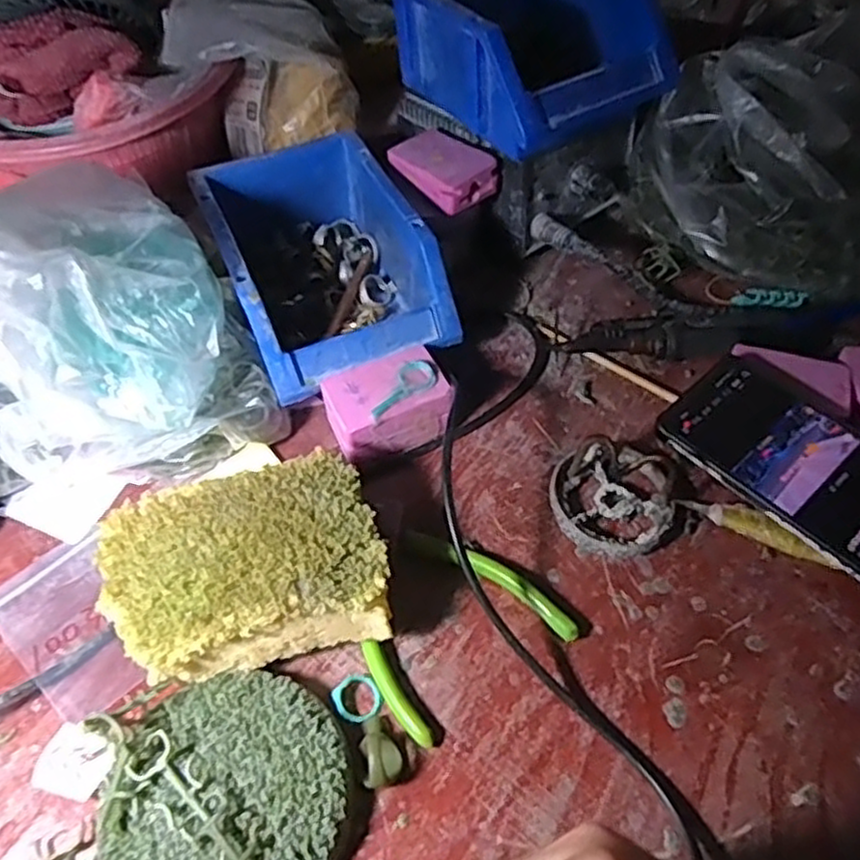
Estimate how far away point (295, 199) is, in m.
0.45
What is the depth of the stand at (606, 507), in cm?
41.0
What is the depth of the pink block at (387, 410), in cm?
44.1
